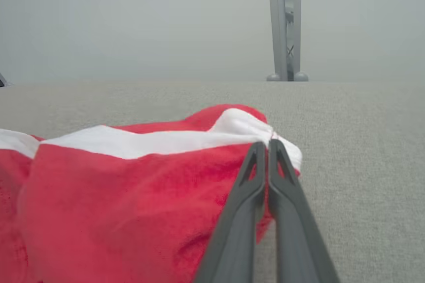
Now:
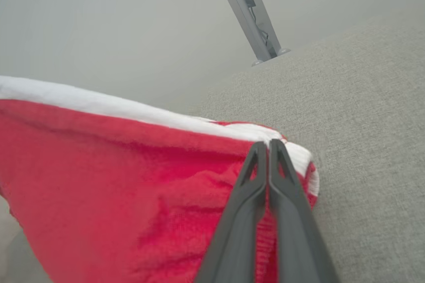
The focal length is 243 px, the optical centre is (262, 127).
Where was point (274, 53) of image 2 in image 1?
[292, 73]
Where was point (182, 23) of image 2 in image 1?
[220, 12]
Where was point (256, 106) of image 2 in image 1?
[270, 122]
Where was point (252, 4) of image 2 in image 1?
[290, 20]
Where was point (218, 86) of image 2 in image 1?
[238, 87]
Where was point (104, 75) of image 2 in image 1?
[125, 29]
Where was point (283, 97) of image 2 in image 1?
[297, 123]
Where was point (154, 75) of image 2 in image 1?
[173, 47]
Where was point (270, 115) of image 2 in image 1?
[282, 135]
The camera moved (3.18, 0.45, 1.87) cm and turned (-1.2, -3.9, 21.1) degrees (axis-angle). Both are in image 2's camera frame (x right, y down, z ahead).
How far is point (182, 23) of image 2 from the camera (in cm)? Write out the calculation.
In image 1: (220, 12)
Lens distortion: small
With the camera's turn undone = (220, 12) rotated by (1.2, 3.9, -21.1) degrees = (197, 27)
Disparity in x = 197 − 182 = 15 px
Pixels from centre = 197 − 262 = -65 px
Depth = (focal length × move right − pixels from centre × move ahead) ÷ disparity = (243 × 3.18 − (-65) × 1.87) ÷ 15 = (772.74 − (-121.55)) ÷ 15 = 894.29 ÷ 15 = 59.6 cm
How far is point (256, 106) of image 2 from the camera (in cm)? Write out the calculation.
In image 1: (270, 122)
Lens distortion: small
With the camera's turn undone = (270, 122) rotated by (1.2, 3.9, -21.1) degrees = (283, 111)
Disparity in x = 283 − 256 = 27 px
Pixels from centre = 283 − 262 = 21 px
Depth = (focal length × move right − pixels from centre × move ahead) ÷ disparity = (243 × 3.18 − 21 × 1.87) ÷ 27 = (772.74 − 39.27) ÷ 27 = 733.47 ÷ 27 = 27.2 cm
